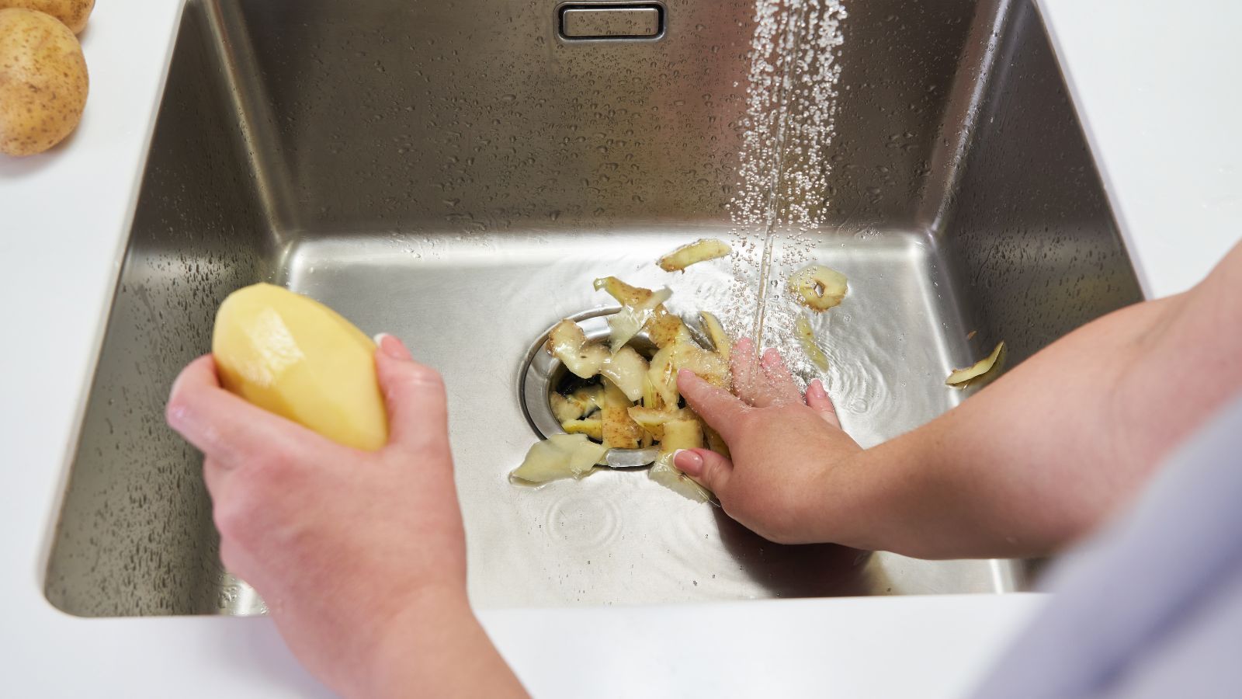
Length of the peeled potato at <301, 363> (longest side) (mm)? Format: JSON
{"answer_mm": 78}
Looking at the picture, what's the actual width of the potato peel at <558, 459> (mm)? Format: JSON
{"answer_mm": 26}
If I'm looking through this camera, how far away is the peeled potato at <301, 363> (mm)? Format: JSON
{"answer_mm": 472}
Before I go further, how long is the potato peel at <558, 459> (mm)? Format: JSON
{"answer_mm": 59}
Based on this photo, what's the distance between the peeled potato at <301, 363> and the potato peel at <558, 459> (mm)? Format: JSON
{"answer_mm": 291}
